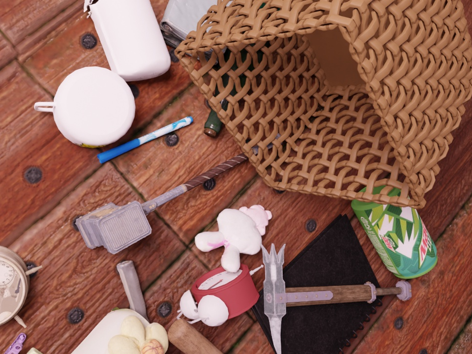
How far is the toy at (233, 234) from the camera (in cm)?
63.3
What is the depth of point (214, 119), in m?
0.603
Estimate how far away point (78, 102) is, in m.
0.513
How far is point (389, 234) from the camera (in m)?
0.677
